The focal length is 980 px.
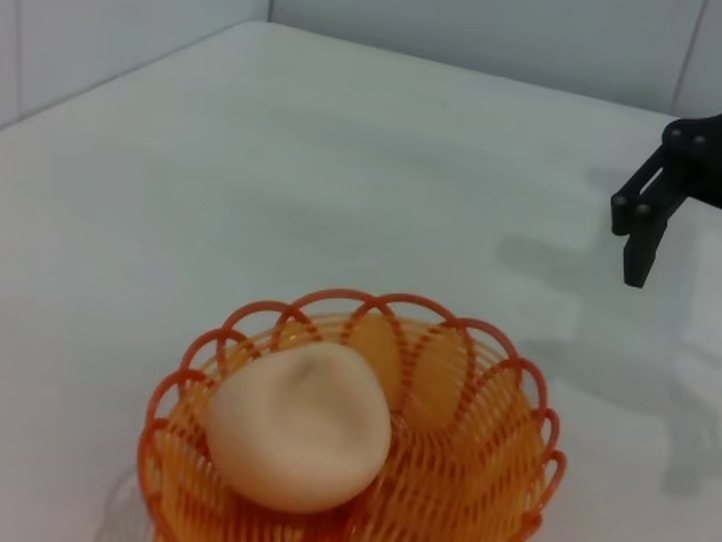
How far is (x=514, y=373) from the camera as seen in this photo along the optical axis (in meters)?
0.402

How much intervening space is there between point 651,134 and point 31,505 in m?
0.625

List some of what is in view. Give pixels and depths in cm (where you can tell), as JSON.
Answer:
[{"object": "pastry", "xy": [298, 425]}, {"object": "basket", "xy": [479, 499], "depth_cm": 37.0}]

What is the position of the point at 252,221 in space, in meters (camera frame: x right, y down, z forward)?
(-0.065, -0.029, 0.580)

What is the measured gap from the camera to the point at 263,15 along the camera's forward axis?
38.32 inches

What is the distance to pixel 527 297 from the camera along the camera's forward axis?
55.5 centimetres

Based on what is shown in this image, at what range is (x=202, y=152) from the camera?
658 mm

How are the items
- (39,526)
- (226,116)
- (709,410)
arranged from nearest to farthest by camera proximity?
(39,526) < (709,410) < (226,116)

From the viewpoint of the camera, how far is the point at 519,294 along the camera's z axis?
21.92 inches

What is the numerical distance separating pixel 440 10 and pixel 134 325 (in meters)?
0.562

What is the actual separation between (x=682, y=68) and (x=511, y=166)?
0.252 meters

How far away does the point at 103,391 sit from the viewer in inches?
16.63

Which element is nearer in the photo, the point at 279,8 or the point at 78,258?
the point at 78,258

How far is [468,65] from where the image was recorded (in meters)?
0.941

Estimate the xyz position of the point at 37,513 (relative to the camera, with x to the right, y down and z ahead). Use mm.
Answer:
(-118, 88, 358)

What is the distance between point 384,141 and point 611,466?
358 mm

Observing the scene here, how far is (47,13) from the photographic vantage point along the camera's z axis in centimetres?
64.2

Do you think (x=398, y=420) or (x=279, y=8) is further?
(x=279, y=8)
